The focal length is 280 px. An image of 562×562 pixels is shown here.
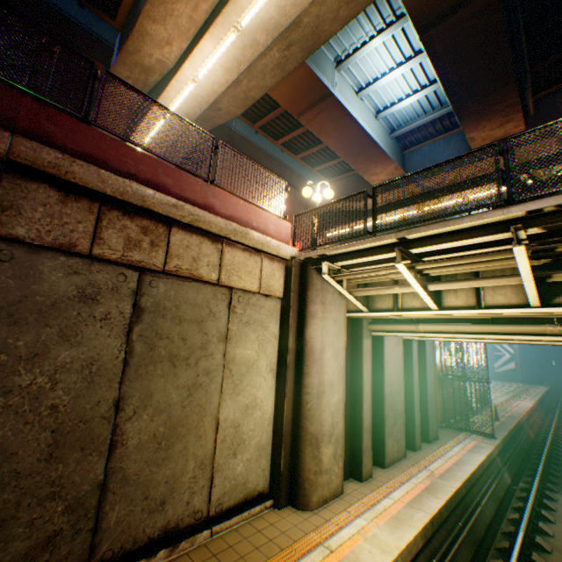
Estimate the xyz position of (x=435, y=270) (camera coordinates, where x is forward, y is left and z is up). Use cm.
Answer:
(613, -338, 24)

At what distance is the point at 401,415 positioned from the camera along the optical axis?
1013 cm

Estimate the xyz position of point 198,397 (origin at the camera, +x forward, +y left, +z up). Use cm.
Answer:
(562, 166, -233)

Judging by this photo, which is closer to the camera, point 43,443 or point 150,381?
point 43,443

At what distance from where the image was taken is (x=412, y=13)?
871 cm

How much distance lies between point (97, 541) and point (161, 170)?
6356mm

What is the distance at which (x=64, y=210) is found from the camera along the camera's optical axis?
171 inches

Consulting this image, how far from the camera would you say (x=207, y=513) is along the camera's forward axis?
550cm

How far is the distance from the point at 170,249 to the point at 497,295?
7016 mm

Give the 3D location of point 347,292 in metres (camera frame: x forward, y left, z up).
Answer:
(7.44, -1.76, -0.31)

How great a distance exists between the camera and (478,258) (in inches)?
206

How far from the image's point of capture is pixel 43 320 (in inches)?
160

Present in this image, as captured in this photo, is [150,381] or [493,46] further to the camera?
[493,46]

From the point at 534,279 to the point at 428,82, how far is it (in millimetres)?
11759

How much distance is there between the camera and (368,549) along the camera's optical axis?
5309 mm

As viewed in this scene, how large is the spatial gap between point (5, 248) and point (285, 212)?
17573 mm

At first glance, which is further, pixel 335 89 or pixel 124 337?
pixel 335 89

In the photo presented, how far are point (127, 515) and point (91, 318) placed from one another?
3.25m

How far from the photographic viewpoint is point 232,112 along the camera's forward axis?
11977 millimetres

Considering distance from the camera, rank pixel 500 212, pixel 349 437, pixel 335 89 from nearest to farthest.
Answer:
pixel 500 212
pixel 349 437
pixel 335 89

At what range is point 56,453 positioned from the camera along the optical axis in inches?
158

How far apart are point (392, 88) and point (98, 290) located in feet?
48.7

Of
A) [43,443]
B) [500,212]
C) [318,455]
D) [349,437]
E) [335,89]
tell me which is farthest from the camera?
[335,89]
